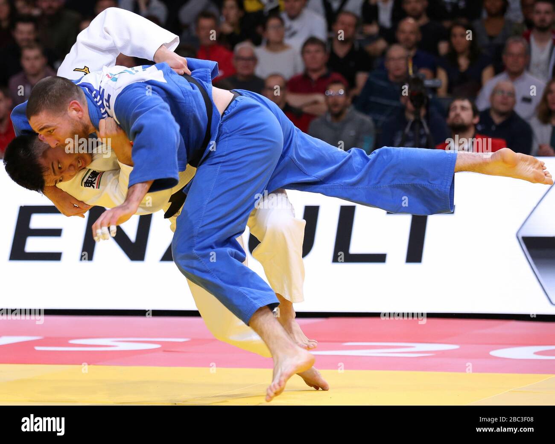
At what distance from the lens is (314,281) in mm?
10953

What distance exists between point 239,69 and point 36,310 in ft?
15.6

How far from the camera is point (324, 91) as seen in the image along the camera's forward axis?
15.1m

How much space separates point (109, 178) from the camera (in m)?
7.30

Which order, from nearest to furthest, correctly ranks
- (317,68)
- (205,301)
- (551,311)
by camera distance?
(205,301) < (551,311) < (317,68)

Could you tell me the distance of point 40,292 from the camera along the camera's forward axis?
447 inches

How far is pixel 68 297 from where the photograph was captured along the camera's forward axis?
11320mm

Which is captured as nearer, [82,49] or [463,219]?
[82,49]

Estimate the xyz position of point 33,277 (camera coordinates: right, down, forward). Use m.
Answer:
(-1.86, 0.42, 11.39)

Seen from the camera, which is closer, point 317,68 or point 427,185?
point 427,185

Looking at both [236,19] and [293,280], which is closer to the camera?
[293,280]

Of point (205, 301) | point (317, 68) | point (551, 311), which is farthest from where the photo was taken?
point (317, 68)

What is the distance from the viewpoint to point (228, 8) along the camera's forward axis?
56.3 ft

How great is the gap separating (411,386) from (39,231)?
5.33 m

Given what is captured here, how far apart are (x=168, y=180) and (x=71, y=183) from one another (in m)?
1.64

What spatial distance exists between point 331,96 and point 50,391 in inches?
299

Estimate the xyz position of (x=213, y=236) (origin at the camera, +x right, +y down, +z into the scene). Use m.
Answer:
(-0.26, 0.06, 6.13)

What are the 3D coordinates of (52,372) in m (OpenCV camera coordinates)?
(-1.18, 0.79, 7.84)

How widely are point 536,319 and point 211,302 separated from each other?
4333mm

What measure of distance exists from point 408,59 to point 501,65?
1.24 metres

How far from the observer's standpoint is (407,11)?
53.2ft

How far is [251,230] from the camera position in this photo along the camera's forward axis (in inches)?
284

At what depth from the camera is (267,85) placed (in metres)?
14.5
